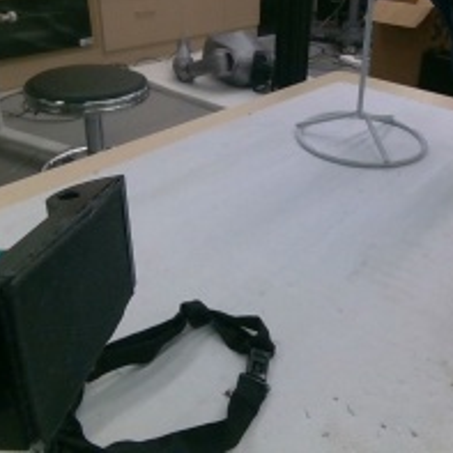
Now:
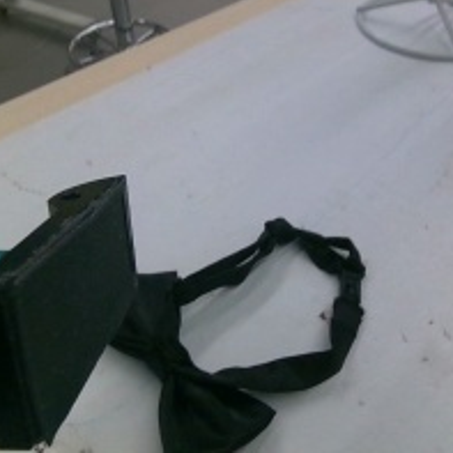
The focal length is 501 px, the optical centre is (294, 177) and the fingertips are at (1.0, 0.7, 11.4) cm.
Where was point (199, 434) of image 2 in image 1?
out of view
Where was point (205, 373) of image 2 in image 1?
[96, 447]
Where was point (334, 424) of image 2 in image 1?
out of view
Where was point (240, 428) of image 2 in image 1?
out of view
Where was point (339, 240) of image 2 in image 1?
[249, 319]
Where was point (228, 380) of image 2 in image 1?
[118, 451]
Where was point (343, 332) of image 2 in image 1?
[242, 404]
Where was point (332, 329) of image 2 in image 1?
[231, 402]
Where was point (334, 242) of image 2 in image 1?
[245, 322]
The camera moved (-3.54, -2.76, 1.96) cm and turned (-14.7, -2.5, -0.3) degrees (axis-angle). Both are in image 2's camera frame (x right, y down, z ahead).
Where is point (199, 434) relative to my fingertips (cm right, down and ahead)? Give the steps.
In image 1: out of view, so can't triangulate
Depth by eye ≈ 18.5 cm
Right of the camera = (x − centre x) × depth ÷ focal length = (199 − 294) × 18.5 ÷ 501 = -3.5 cm
Down from the camera = (y − centre y) × depth ÷ focal length = (434 − 177) × 18.5 ÷ 501 = 9.5 cm
Offset = (right, down, depth) − fingertips = (-3.5, 9.5, 18.5) − (1.0, 0.7, 11.4) = (-4.5, 8.8, 7.1) cm
Between the fingers? no
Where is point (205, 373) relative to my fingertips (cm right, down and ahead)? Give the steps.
In image 1: (96, 447)
Lens distortion: small
With the camera's turn undone = (96, 447) rotated by (14.7, 2.5, 0.3) degrees = (137, 295)
Parallax in y = 295 − 373 = -78 px
Pixels from centre = 295 − 177 = 118 px
Depth = (focal length × move down − pixels from centre × move ahead) ÷ parallax = (501 × (-2.76) − 118 × 1.96) ÷ (-78) = (-1382.76 − 231.28) ÷ (-78) = -1614.04 ÷ (-78) = 20.7 cm
Right of the camera = (x − centre x) × depth ÷ focal length = (205 − 294) × 20.7 ÷ 501 = -3.7 cm
Down from the camera = (y − centre y) × depth ÷ focal length = (373 − 177) × 20.7 ÷ 501 = 8.1 cm
Offset = (right, down, depth) − fingertips = (-3.7, 8.1, 20.7) − (1.0, 0.7, 11.4) = (-4.7, 7.4, 9.3) cm
Between the fingers? no
